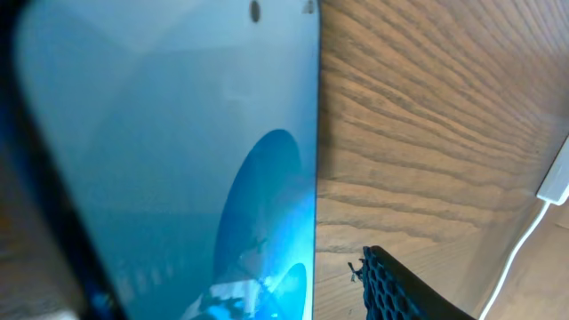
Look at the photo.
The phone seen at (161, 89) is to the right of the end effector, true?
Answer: no
